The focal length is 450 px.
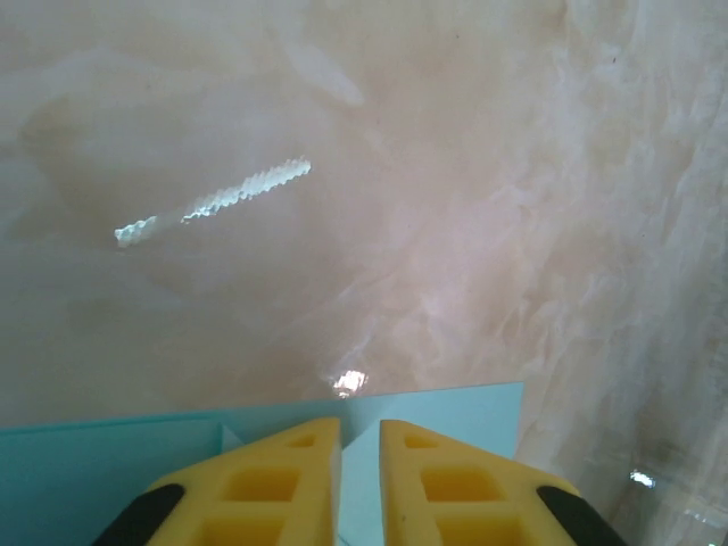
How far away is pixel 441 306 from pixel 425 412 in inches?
1.06

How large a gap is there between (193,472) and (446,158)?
85mm

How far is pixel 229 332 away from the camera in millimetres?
79

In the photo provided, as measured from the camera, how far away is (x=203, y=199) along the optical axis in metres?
0.074

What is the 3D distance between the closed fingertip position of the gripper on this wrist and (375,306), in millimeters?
28

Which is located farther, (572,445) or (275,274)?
(572,445)

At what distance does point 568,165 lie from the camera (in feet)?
0.463

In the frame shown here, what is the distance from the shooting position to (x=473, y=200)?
0.379 ft

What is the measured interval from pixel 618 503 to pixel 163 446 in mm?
204

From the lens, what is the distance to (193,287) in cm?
7.5

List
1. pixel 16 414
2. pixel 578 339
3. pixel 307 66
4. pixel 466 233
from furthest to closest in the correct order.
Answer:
pixel 578 339 > pixel 466 233 > pixel 307 66 > pixel 16 414

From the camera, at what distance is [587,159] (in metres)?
0.148

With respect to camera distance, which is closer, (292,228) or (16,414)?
(16,414)

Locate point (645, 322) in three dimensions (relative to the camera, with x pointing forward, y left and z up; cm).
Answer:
(19.2, -12.5, -2.0)

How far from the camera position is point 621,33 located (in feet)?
0.503

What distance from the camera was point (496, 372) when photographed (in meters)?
0.129

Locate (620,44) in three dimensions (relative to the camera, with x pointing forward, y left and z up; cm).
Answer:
(15.4, -9.2, 8.1)

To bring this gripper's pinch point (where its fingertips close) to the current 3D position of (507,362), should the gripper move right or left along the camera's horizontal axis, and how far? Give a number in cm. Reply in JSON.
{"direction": "right", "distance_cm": 4.4}

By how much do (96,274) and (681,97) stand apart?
0.231 meters

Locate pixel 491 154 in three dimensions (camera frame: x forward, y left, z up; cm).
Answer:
(11.8, -3.6, 3.2)

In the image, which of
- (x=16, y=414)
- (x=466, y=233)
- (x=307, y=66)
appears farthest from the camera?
(x=466, y=233)

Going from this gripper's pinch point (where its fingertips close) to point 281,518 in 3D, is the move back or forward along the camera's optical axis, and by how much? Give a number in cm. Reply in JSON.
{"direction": "back", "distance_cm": 3.7}

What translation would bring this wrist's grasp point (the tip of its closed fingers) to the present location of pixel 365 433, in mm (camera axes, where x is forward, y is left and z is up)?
(8, -1, -1)

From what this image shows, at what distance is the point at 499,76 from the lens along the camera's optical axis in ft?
0.383

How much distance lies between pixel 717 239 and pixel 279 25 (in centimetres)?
26.5
